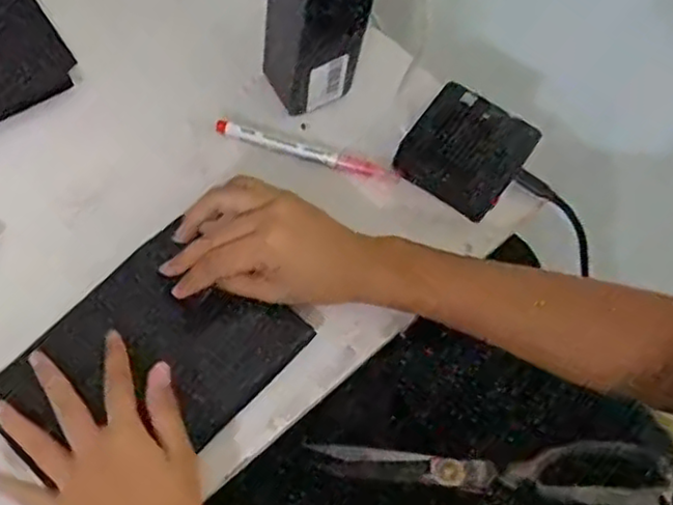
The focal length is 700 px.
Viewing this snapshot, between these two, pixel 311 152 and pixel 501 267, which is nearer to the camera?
pixel 501 267

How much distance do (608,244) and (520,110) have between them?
20.5 cm

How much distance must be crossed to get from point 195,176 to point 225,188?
0.061m

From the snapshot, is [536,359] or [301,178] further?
[301,178]

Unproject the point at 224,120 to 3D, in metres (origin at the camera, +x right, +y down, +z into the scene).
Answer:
(-0.086, -0.098, 0.521)

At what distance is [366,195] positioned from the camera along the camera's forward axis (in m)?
0.525

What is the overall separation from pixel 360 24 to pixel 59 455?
0.333m

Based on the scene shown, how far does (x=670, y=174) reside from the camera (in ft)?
2.594

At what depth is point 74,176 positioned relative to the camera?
0.493 metres

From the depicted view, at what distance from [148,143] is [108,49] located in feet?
0.316

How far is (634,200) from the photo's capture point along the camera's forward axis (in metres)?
0.829

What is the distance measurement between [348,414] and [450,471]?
0.084 metres

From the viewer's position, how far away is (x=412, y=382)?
0.540 meters

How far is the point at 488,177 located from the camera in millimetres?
532

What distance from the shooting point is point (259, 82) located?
547 millimetres

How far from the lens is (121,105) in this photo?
0.526 m

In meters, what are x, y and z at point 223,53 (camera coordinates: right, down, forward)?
(-0.091, -0.156, 0.552)

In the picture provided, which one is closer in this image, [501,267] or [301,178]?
[501,267]

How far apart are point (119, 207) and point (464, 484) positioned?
314 mm

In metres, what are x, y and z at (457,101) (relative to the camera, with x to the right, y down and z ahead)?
(0.082, -0.107, 0.528)

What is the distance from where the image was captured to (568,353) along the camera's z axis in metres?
0.443
